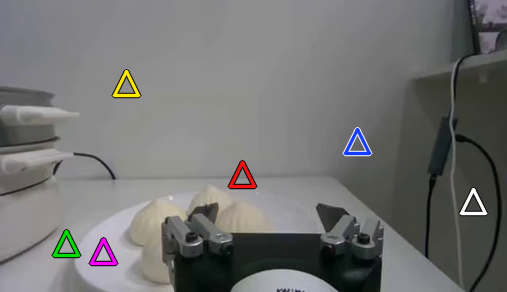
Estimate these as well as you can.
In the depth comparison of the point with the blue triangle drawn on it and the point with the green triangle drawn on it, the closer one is the point with the green triangle drawn on it.
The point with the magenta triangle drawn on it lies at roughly 33 cm from the camera.
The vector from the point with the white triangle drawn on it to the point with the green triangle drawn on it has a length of 89 cm.
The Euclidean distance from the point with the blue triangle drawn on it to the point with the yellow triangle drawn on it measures 63 cm.
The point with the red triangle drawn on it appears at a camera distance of 72 cm.
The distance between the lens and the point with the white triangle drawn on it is 67 cm.
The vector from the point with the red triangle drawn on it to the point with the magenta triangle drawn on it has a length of 43 cm.
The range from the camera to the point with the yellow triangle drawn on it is 67 cm.
